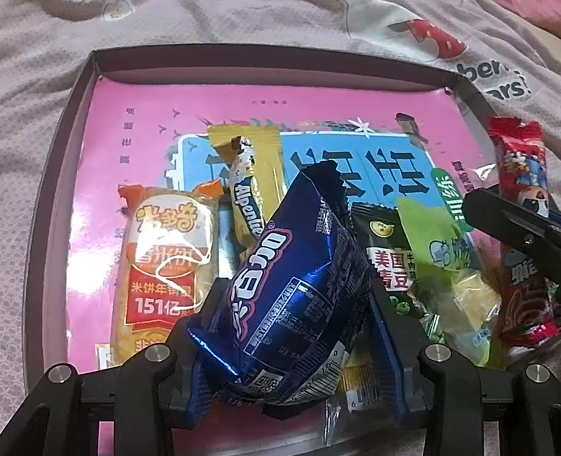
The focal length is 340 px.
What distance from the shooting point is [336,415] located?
0.12 meters

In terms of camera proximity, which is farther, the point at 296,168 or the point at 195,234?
the point at 296,168

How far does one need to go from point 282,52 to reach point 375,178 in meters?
0.11

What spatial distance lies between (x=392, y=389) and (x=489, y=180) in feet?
0.68

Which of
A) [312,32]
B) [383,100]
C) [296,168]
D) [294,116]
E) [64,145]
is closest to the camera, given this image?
[64,145]

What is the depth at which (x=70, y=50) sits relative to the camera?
0.644 feet

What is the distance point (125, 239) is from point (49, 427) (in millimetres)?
87

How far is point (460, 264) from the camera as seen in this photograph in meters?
0.14

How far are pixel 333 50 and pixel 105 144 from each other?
0.17 meters

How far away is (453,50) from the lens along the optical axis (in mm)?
284

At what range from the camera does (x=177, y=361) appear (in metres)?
0.08

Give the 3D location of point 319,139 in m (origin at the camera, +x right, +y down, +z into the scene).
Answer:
(0.024, -0.055, 0.207)

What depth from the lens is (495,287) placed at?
14.0 centimetres

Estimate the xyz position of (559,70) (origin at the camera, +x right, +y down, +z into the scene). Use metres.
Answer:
(0.439, -0.239, 0.363)

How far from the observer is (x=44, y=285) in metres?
0.11

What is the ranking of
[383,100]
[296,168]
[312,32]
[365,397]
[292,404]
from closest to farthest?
1. [292,404]
2. [365,397]
3. [296,168]
4. [383,100]
5. [312,32]

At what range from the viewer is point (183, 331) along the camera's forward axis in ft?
0.29

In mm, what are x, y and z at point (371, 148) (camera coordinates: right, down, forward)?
(59, -52, 213)

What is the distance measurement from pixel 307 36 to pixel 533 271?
10.35 inches

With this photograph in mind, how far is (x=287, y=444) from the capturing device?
113 millimetres

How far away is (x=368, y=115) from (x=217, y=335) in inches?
7.89

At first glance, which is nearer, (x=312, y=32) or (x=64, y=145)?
(x=64, y=145)

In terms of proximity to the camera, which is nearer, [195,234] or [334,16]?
[195,234]
